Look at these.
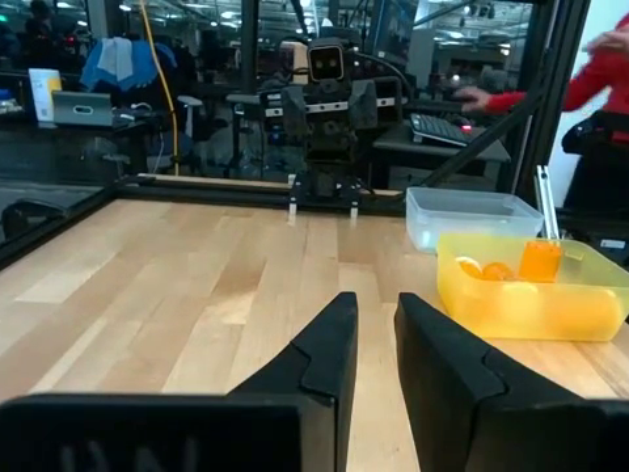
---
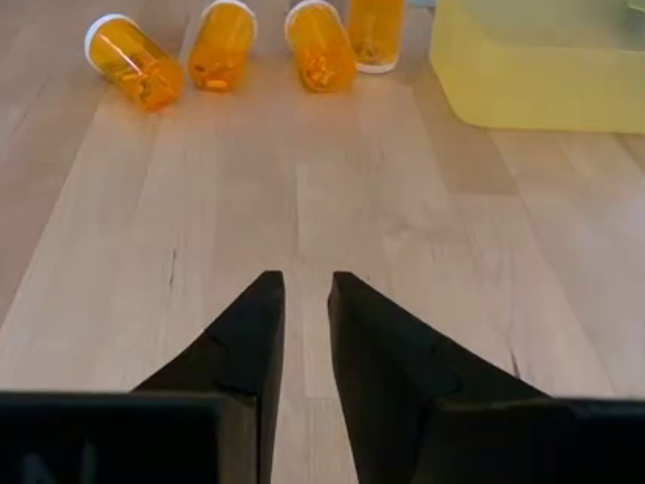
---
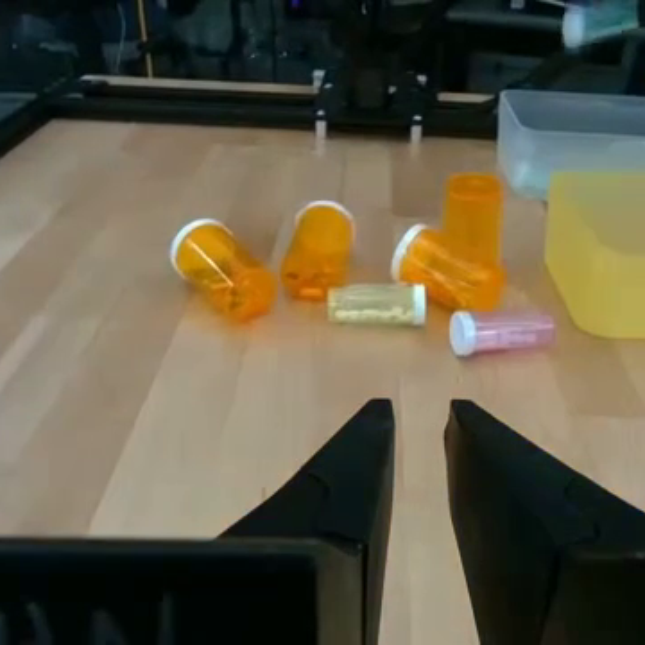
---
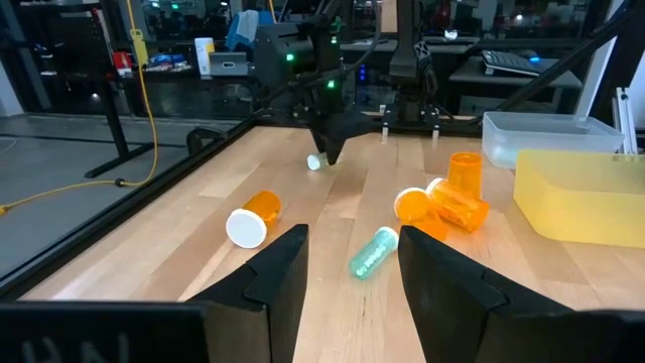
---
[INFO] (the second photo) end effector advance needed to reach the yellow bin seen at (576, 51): 23.4cm
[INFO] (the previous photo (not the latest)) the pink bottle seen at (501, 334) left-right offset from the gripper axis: right 7.0cm
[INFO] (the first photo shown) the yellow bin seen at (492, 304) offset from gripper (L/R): right 13.6cm
